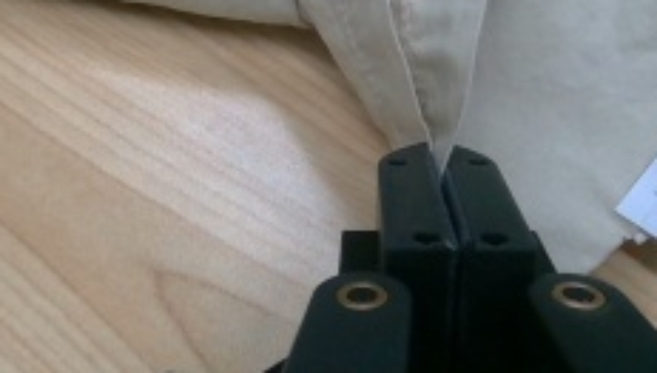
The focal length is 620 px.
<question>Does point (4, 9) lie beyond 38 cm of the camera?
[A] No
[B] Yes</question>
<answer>A</answer>
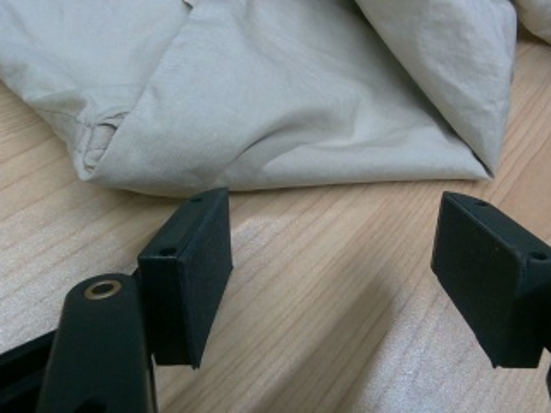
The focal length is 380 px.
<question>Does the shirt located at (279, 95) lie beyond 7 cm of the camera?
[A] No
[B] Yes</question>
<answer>B</answer>
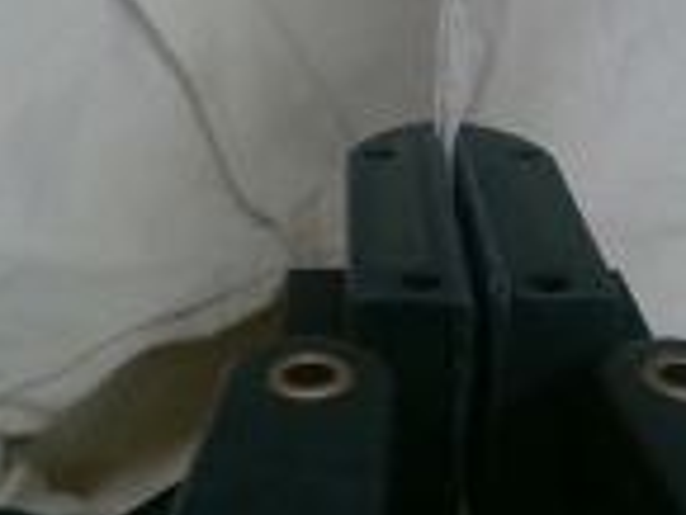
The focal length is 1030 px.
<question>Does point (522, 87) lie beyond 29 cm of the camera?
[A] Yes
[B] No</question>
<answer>B</answer>
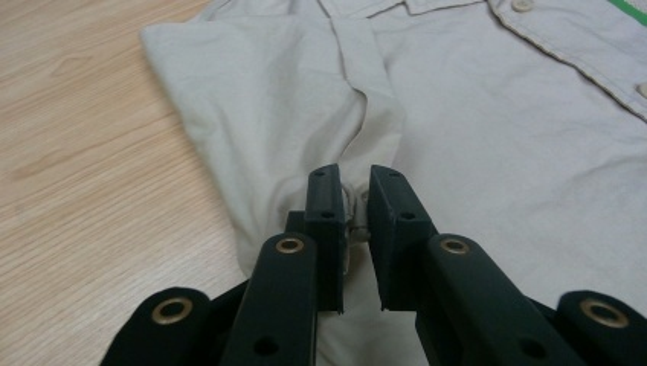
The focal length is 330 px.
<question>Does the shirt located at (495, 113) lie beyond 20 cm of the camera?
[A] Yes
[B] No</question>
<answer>B</answer>
